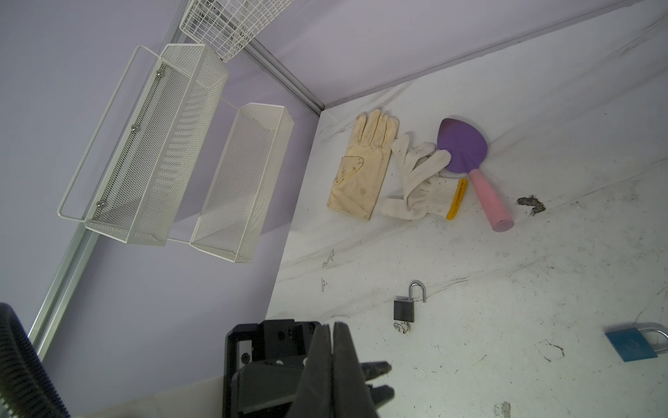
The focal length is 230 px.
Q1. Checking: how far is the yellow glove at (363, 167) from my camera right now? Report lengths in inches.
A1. Estimated at 21.6 in.

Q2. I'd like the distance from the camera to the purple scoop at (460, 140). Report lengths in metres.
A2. The purple scoop at (460, 140) sits about 0.407 m away.

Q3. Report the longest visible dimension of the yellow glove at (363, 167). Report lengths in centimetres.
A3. 23.4 cm.

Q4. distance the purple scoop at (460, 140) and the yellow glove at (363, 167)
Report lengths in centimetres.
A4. Somewhere around 20.7 cm.

